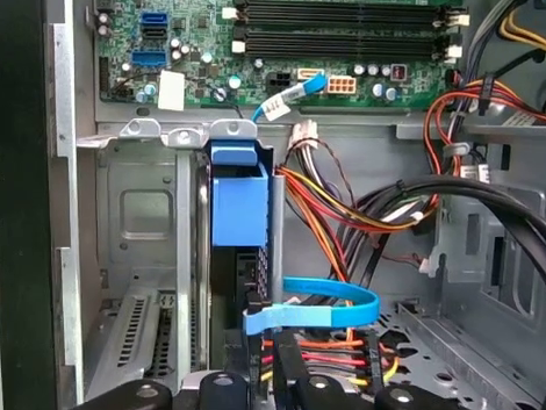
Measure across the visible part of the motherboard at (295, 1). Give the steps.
Actual size ≈ 24.5 cm
Edges: (95, 1), (461, 1)
Apparent size = 461 - 95 = 366 px
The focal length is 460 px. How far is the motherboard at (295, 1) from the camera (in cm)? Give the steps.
Depth = focal length * actual size / apparent size = 460 * 24.5 / 366 = 30.8 cm
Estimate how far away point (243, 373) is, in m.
0.183
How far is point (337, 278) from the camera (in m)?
0.278
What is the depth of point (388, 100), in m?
0.313
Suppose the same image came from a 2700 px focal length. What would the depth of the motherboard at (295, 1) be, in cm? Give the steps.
Depth = focal length * actual size / apparent size = 2700 * 24.5 / 366 = 180.7 cm
